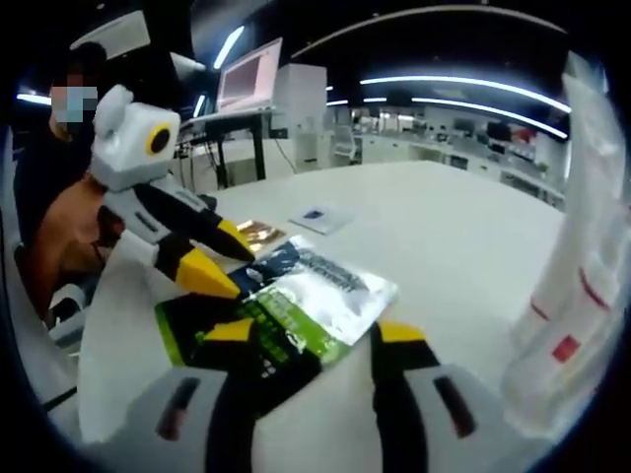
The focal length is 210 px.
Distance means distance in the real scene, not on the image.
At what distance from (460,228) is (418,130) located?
18.138 ft

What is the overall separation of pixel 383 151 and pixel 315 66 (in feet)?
10.229

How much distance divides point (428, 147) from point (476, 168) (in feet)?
2.677

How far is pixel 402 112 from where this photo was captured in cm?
426.4

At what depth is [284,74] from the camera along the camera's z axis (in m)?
3.598

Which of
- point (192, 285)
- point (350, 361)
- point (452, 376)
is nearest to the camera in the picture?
point (452, 376)

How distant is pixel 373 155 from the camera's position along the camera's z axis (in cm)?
263.5

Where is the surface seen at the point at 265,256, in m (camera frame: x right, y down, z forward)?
(-0.046, 0.022, 0.193)

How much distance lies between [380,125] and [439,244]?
5349mm

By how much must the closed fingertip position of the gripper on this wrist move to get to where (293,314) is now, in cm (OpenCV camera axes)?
(-2.5, -0.2, 0.3)

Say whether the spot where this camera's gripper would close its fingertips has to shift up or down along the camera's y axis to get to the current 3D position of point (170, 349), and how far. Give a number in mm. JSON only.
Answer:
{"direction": "down", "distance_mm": 21}

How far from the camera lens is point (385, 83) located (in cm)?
406.8

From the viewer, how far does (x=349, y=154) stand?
10.123 feet

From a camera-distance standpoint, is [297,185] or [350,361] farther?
[297,185]

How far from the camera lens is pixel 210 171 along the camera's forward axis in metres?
1.526

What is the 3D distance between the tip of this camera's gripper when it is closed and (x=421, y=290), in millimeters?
77

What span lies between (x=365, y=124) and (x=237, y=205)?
5.268 metres

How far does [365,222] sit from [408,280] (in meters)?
0.113

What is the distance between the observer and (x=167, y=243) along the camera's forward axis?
11.5 cm

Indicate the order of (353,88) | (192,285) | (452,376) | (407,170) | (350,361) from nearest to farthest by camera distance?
(452,376) < (350,361) < (192,285) < (407,170) < (353,88)

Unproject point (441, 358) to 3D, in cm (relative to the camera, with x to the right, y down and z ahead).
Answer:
(7.7, 7.6, 9.2)

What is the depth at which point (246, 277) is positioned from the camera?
0.164m

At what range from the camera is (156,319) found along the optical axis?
0.384ft

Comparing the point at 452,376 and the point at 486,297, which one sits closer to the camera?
the point at 452,376

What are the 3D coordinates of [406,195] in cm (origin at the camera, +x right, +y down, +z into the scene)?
(17.1, -7.1, 35.4)

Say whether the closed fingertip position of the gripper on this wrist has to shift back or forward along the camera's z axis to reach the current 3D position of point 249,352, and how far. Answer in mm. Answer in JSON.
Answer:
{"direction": "back", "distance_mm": 53}

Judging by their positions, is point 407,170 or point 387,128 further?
point 387,128
